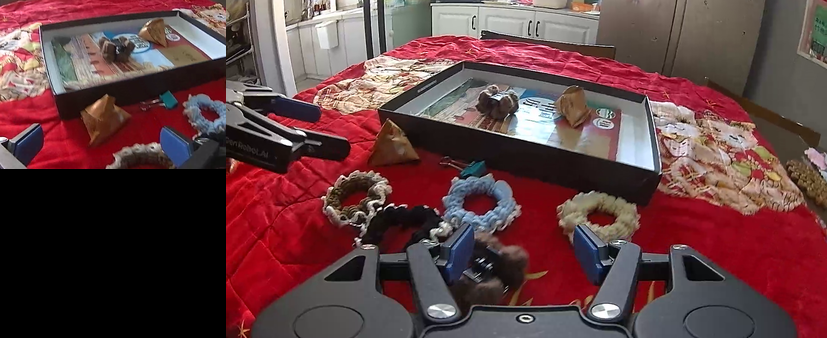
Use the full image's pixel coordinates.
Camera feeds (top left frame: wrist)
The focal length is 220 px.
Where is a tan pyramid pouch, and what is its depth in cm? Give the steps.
Location: (155, 32)
Edge pixels: (139, 35), (165, 32)
Span in the image = √((165 - 139)² + (35 - 32)²) = 26 px
Physical span ≈ 5.1 cm
Distance from the camera = focal length · physical span / span in the image = 220 · 5.1 / 26 = 43.2 cm
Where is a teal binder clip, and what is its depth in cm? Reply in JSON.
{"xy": [167, 101], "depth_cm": 27.6}
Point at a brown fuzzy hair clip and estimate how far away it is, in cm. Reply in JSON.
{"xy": [116, 48], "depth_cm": 34.4}
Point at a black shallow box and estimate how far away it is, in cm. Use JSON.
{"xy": [154, 85], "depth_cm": 27.7}
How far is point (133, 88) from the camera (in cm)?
26.6
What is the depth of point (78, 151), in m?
0.218
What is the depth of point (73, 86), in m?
0.299
